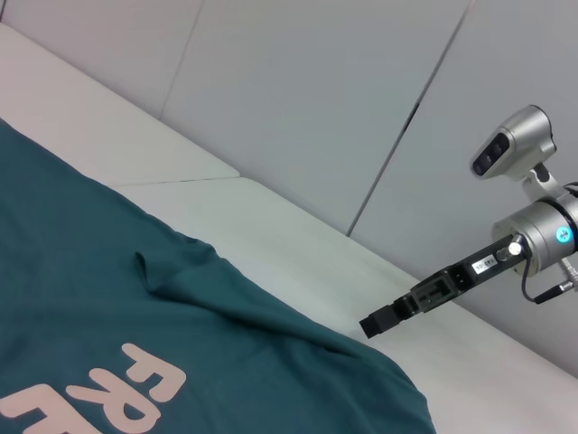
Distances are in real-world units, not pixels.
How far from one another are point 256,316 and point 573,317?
0.488 meters

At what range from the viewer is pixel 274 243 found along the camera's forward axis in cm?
66.2

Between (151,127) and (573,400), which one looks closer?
(573,400)

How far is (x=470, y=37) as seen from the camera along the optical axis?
0.730 metres

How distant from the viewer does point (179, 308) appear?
0.416 metres

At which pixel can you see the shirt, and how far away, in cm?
[136,316], 38.9 cm

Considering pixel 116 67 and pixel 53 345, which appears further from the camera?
pixel 116 67

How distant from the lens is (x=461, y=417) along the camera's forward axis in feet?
1.579

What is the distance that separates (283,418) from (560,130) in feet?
1.783

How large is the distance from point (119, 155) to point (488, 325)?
53.1 centimetres

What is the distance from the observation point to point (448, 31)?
0.740m

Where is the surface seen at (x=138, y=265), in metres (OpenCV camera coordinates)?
(-0.120, 0.037, 0.458)

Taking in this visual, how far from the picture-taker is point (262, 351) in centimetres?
42.1

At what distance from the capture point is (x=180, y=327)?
1.316 feet

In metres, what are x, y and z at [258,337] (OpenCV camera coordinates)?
(-0.019, 0.092, 0.435)

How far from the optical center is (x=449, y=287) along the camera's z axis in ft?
1.544

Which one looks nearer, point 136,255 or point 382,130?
point 136,255

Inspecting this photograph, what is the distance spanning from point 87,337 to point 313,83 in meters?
0.577
